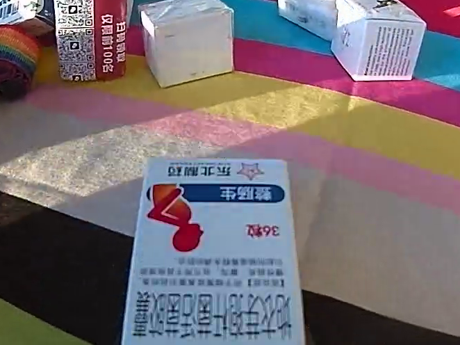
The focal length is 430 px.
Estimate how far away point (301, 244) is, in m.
0.16
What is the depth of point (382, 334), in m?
0.13
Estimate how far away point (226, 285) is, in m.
0.10
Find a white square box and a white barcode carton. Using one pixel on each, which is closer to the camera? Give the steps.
White square box: at (187, 33), depth ≈ 21.1 cm
White barcode carton: at (215, 328), depth ≈ 9.1 cm
Compare the depths: 9.1 < 21.1
Answer: white barcode carton
